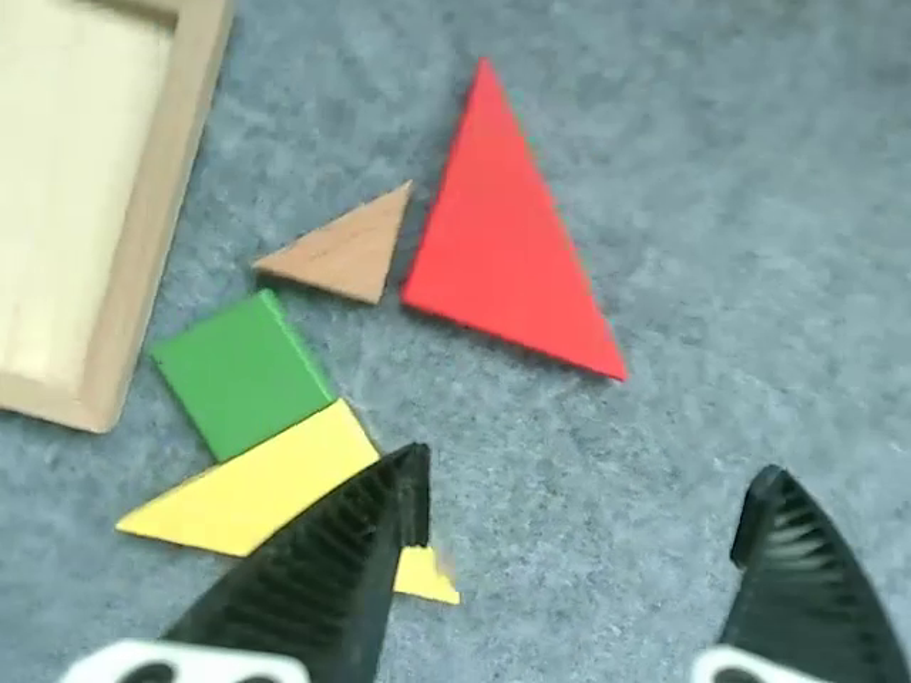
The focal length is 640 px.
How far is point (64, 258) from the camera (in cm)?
16.7
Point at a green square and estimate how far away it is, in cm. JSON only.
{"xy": [244, 373], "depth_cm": 16.9}
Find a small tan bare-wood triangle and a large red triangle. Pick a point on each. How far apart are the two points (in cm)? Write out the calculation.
Small tan bare-wood triangle: at (339, 249), depth ≈ 16.9 cm
Large red triangle: at (498, 235), depth ≈ 17.3 cm
Difference across the image ≈ 4.2 cm
Depth difference = 17.3 - 16.9 = 0.4 cm
Total distance = sqrt(difference across the image^2 + depth difference^2) = sqrt(4.2^2 + 0.4^2) = 4.2 cm
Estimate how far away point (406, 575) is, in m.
0.180
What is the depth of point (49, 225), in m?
0.166
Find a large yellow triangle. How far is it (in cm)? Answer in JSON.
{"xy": [264, 491], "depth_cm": 17.2}
